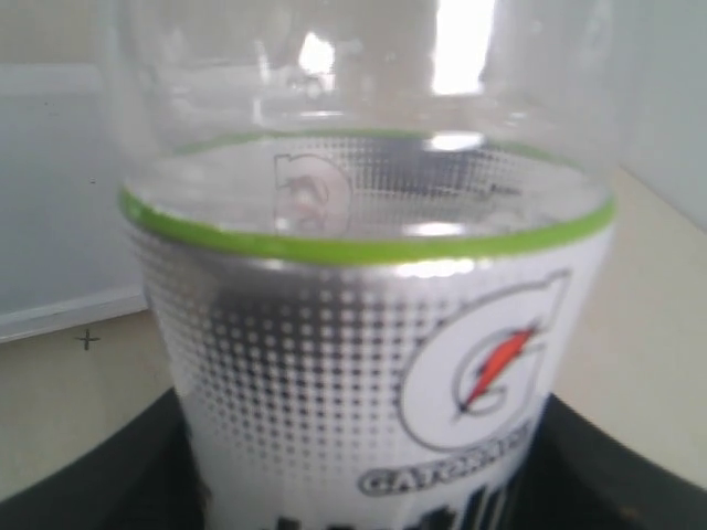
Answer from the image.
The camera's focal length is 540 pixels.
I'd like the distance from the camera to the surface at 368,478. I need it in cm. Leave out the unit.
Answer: 7.2
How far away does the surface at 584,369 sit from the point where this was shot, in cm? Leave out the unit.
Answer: 27.2
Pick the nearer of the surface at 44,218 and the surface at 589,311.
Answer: surface at 44,218
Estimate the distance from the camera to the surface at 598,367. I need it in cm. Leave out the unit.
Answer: 27.6
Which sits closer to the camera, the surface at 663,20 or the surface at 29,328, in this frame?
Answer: surface at 29,328
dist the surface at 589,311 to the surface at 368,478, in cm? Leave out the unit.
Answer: 26.8
